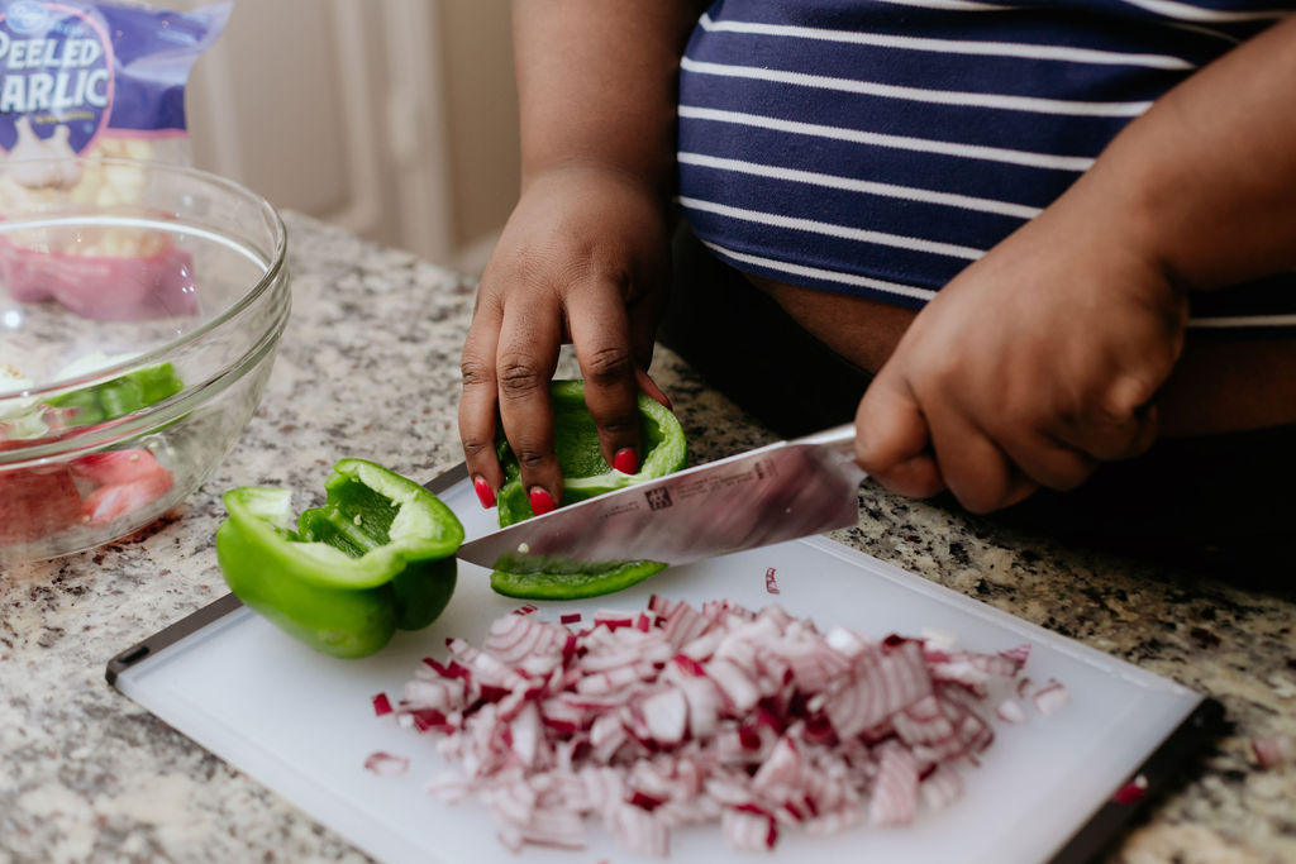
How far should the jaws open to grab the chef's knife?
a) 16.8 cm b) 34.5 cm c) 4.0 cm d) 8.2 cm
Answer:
c
